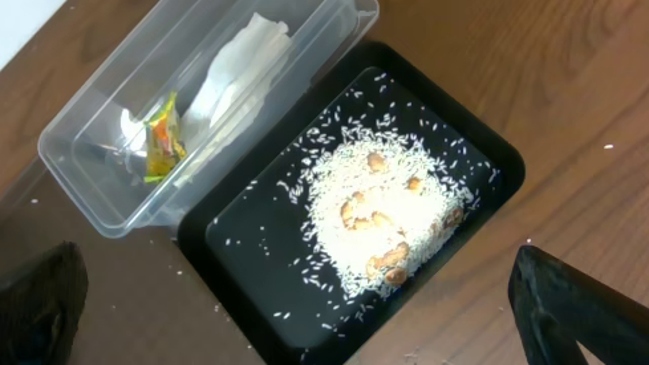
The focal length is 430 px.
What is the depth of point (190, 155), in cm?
35.0
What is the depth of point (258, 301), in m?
0.403
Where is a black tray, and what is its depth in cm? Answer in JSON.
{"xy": [247, 213], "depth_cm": 42.8}
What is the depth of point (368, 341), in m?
0.372
